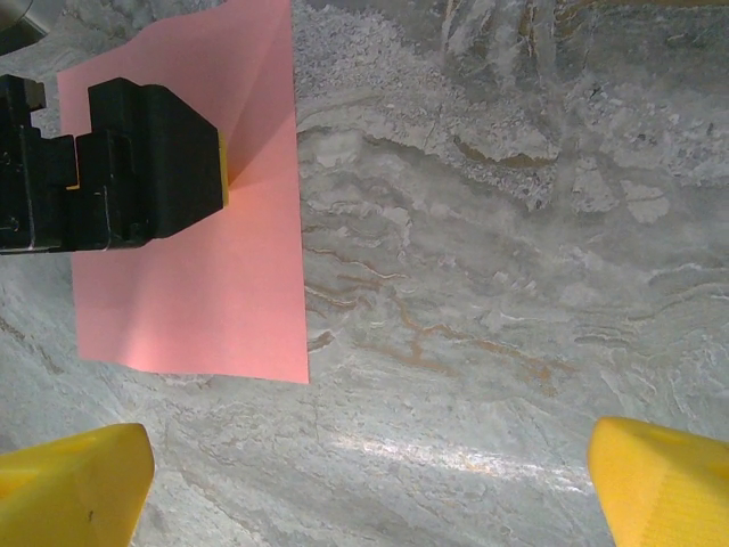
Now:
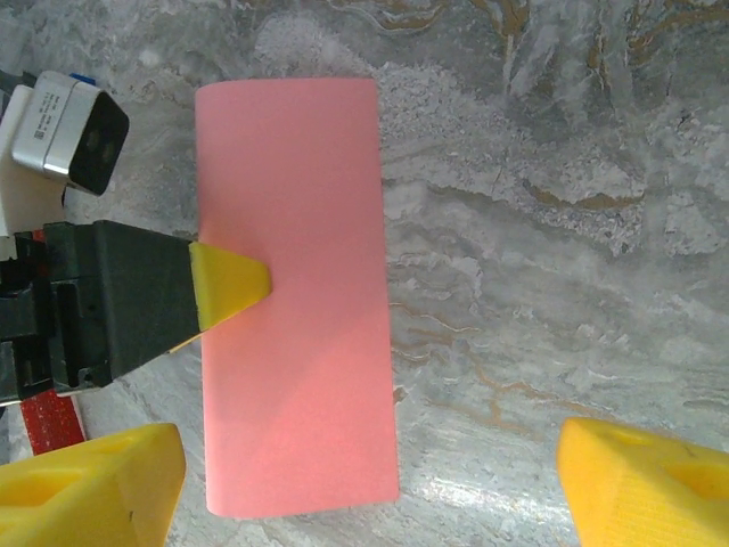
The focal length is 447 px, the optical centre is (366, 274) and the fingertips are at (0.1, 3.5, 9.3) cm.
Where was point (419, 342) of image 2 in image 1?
[348, 288]
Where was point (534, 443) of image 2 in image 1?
[450, 379]
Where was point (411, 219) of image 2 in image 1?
[345, 168]
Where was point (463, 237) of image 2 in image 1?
[394, 188]
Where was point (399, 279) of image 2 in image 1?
[330, 227]
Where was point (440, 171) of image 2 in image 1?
[376, 122]
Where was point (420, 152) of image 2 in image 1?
[358, 101]
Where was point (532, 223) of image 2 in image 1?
[460, 178]
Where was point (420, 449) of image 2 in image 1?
[345, 389]
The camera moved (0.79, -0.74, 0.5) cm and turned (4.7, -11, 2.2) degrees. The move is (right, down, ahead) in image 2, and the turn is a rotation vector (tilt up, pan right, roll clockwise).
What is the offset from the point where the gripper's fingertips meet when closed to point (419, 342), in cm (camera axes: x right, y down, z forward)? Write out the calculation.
In image 1: (348, 288)
Lens distortion: small
Corrected for the turn = (348, 288) rotated by (-4.7, 11, -2.2) degrees = (436, 324)
Shift in y = 324 − 342 = -18 px
Pixels from centre = 324 − 274 = 50 px
Depth = (focal length × move down − pixels from centre × move ahead) ÷ shift = (447 × (-0.74) − 50 × 0.5) ÷ (-18) = (-330.78 − 25) ÷ (-18) = -355.78 ÷ (-18) = 19.8 cm
Right of the camera = (x − centre x) × depth ÷ focal length = (419 − 366) × 19.8 ÷ 447 = 2.3 cm
Down from the camera = (y − centre y) × depth ÷ focal length = (342 − 274) × 19.8 ÷ 447 = 3.0 cm
Offset = (right, down, depth) − fingertips = (2.3, 3.0, 19.8) − (0.1, 3.5, 9.3) = (2.2, -0.5, 10.5) cm
Between the fingers? no
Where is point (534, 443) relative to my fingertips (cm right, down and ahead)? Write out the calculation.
In image 1: (450, 379)
Lens distortion: small, but the parallax is too slight for a reliable depth
Depth ≈ 16.6 cm
Right of the camera = (x − centre x) × depth ÷ focal length = (534 − 366) × 16.6 ÷ 447 = 6.2 cm
Down from the camera = (y − centre y) × depth ÷ focal length = (443 − 274) × 16.6 ÷ 447 = 6.3 cm
Offset = (right, down, depth) − fingertips = (6.2, 6.3, 16.6) − (0.1, 3.5, 9.3) = (6.1, 2.8, 7.3) cm
Between the fingers? no
